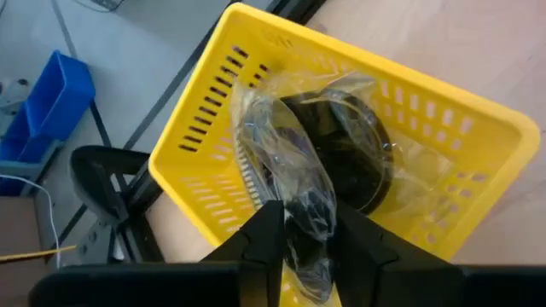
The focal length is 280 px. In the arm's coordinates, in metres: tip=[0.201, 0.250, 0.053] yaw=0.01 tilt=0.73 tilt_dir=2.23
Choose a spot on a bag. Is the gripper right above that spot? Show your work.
Bag: at (315, 200)
Spot straight below the gripper: (342, 207)
Gap right in the picture ≈ 0.012 m, after correcting for the viewing angle (in raw pixels, the point is left of the landing spot)
Gap up in the picture ≈ 0.001 m
Picture right, in the arm's axes = (cos(yaw), sin(yaw)) = (cos(0.01), sin(0.01)) = (1.000, 0.010)
Picture up, in the arm's axes = (-sin(yaw), cos(yaw)) = (-0.010, 1.000)
Move = gap right · picture right + gap up · picture up = 0.012 · (1.000, 0.010) + 0.001 · (-0.010, 1.000) = (0.012, 0.001) m
New position = tip + move = (0.201, 0.250) + (0.012, 0.001) = (0.213, 0.251) m
Length of the move = √(0.012² + 0.001²) = 0.012 m
Lined up (within 0.02 m)? 0.012 < 0.02, so yes
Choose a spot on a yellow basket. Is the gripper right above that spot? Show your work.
Yellow basket: at (478, 128)
Spot straight below the gripper: (342, 207)
Gap right in the picture ≈ 0.063 m
Gap up in the picture ≈ 0.025 m
Picture right, in the arm's axes = (cos(yaw), sin(yaw)) = (cos(0.01), sin(0.01)) = (1.000, 0.010)
Picture up, in the arm's axes = (-sin(yaw), cos(yaw)) = (-0.010, 1.000)
Move = gap right · picture right + gap up · picture up = 0.063 · (1.000, 0.010) + 0.025 · (-0.010, 1.000) = (0.063, 0.026) m
New position = tip + move = (0.201, 0.250) + (0.063, 0.026) = (0.264, 0.276) m
Length of the move = √(0.063² + 0.026²) = 0.068 m
Lined up (within 0.02 m)? 0.068 ≥ 0.02, so no
